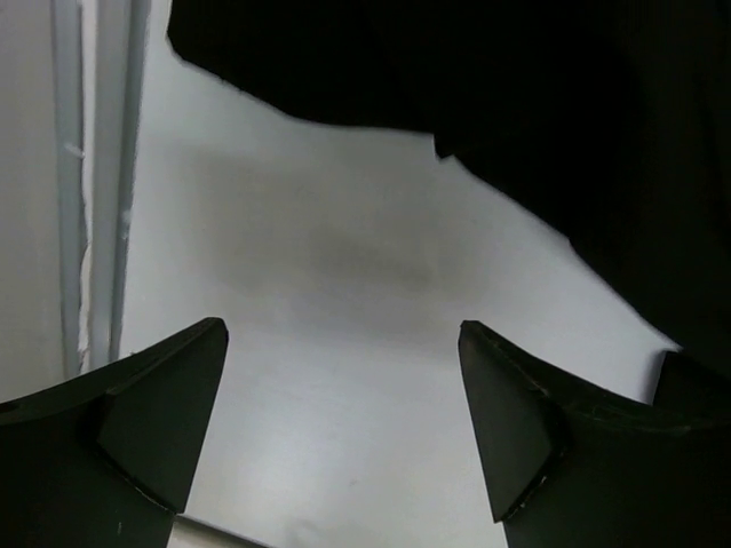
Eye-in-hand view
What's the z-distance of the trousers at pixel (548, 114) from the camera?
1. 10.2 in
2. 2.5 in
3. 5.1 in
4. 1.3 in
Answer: 3.
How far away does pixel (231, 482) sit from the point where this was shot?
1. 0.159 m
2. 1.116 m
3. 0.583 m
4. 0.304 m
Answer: 4.
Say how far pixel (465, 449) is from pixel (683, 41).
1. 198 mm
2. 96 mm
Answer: 1.
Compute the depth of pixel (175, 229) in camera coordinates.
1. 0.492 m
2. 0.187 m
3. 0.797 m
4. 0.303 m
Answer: 2.
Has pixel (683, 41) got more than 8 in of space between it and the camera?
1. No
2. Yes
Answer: 1.
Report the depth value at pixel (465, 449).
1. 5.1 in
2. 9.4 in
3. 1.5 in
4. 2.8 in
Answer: 2.
